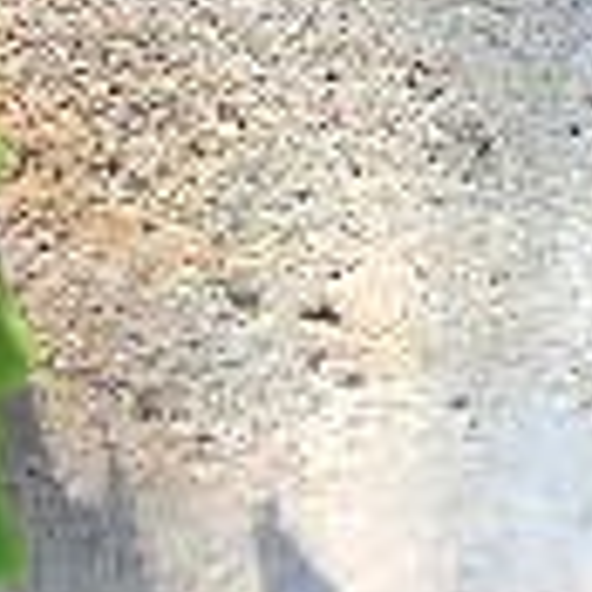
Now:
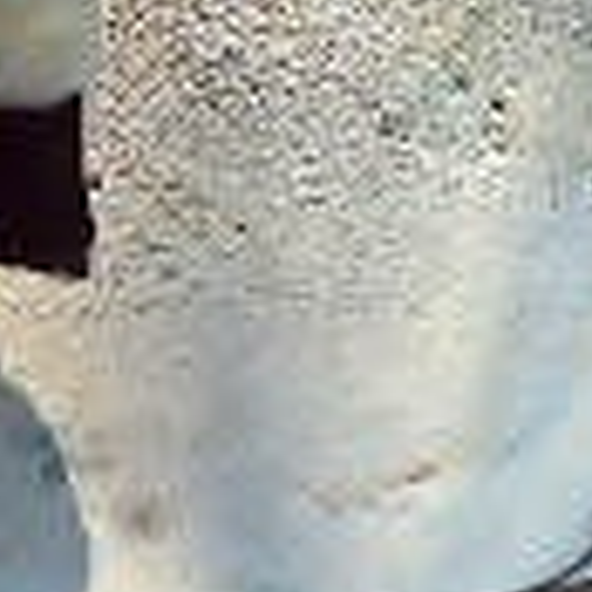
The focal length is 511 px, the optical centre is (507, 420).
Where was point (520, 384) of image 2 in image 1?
out of view
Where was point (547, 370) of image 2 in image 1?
out of view
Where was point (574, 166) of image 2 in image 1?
[496, 363]
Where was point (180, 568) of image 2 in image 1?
out of view
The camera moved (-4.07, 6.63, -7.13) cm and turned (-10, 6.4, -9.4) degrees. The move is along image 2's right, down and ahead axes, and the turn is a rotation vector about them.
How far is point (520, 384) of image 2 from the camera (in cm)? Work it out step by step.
In image 1: out of view, so can't triangulate
Depth ~ 25.3 cm
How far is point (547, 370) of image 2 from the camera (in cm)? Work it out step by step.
In image 1: out of view, so can't triangulate
Depth ~ 25.7 cm
